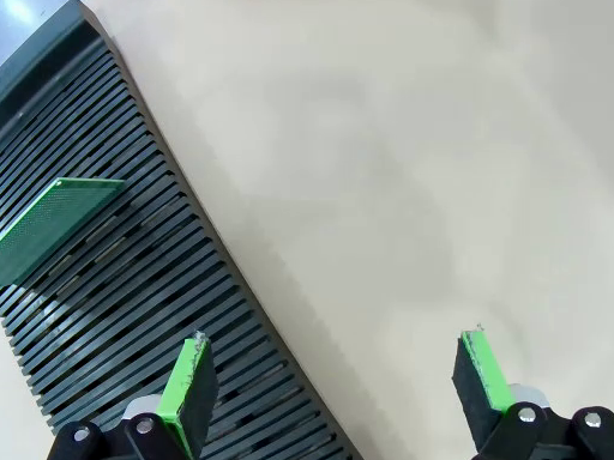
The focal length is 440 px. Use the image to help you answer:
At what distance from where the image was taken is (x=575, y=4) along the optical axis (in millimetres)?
236

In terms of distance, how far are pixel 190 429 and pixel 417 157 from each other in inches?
7.59

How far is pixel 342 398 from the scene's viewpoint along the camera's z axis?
23.3 cm

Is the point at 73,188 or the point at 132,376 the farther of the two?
the point at 132,376

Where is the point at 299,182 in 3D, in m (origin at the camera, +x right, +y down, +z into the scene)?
(-0.005, -0.027, 0.252)

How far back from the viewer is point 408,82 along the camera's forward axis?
0.815 feet

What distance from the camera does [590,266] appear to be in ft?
0.71

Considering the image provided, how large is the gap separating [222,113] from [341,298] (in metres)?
0.14

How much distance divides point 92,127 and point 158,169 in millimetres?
62

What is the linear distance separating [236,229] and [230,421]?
0.11 meters

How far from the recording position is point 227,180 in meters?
0.26

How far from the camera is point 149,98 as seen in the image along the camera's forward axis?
27.2 centimetres

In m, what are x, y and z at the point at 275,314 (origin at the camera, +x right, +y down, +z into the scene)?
(-0.018, 0.048, 0.244)

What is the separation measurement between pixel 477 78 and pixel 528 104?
0.04 meters

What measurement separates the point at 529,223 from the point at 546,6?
0.510ft

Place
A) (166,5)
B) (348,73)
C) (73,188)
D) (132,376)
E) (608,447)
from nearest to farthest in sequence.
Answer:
(608,447)
(73,188)
(132,376)
(348,73)
(166,5)

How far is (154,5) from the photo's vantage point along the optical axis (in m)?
0.29

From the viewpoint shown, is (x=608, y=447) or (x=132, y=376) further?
(x=132, y=376)

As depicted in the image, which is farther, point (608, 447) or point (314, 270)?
point (314, 270)

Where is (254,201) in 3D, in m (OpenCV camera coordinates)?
(-0.031, -0.016, 0.254)

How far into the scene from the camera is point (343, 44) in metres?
0.26

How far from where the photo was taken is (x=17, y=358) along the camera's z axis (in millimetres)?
272

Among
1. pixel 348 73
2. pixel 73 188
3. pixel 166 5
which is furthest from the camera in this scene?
pixel 166 5
